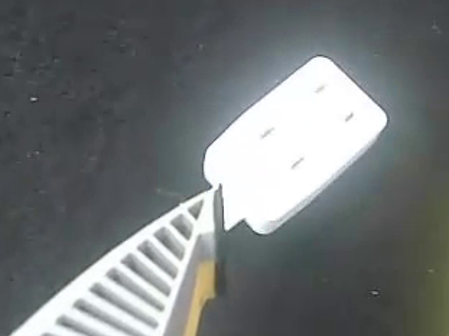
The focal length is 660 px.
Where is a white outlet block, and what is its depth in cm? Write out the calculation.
Position in the image: (295, 140)
Endpoints: (250, 108), (322, 189)
Size in the image = √((322 - 250)² + (189 - 108)²) = 108 px
Actual size ≈ 3.1 cm
Distance from the camera = focal length · actual size / size in the image = 660 · 3.1 / 108 = 18.9 cm
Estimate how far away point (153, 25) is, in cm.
21.7
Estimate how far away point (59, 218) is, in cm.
18.3
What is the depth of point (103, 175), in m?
0.191
